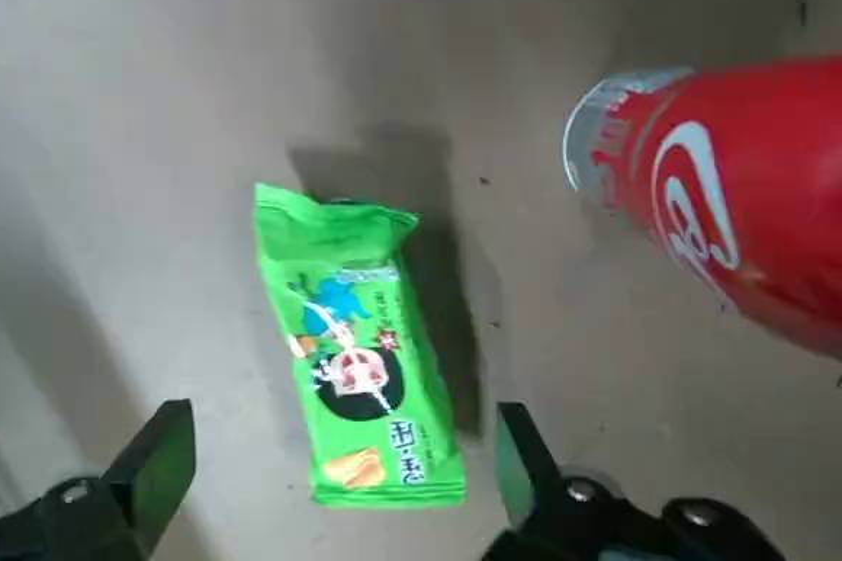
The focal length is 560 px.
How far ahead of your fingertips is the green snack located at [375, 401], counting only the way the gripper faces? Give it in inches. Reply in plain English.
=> Ignoring sideways offset, the green snack located at [375, 401] is ahead of the fingertips along the tool axis by 1.4 in.
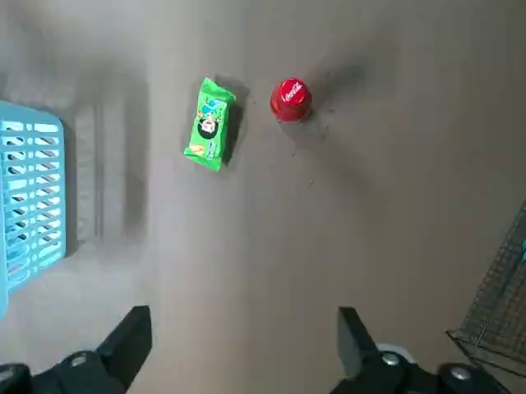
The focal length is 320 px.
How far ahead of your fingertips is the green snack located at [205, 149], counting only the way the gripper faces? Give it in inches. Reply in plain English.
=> Ignoring sideways offset, the green snack located at [205, 149] is ahead of the fingertips along the tool axis by 13.5 in.
